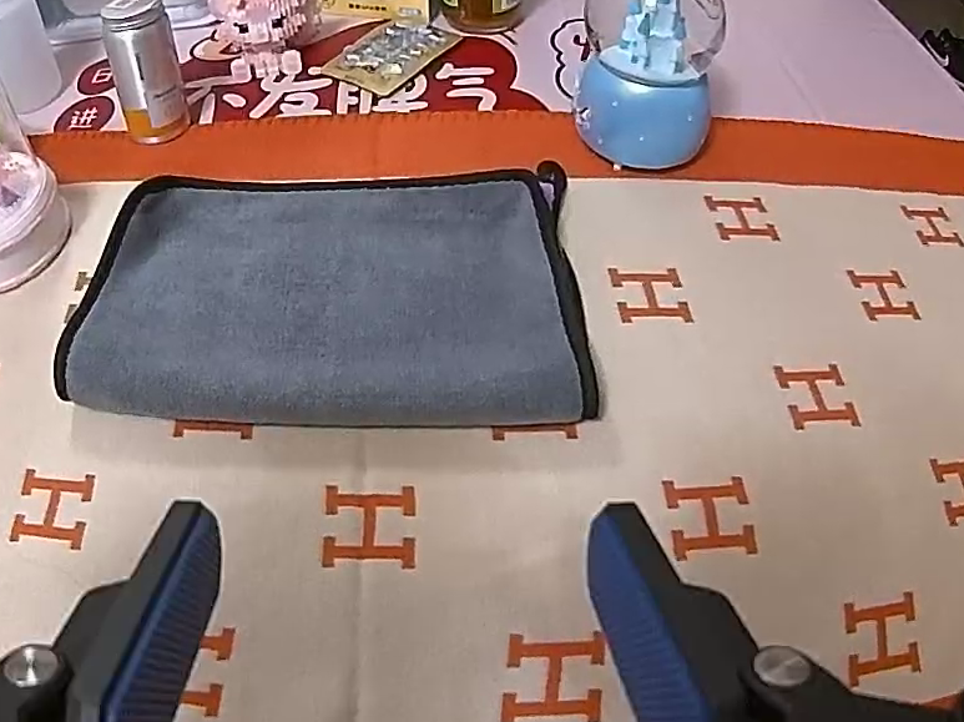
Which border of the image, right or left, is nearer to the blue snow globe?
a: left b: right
b
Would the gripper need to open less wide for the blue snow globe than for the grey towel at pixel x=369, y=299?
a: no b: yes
b
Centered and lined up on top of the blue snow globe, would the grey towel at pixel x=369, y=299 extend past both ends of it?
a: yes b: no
a
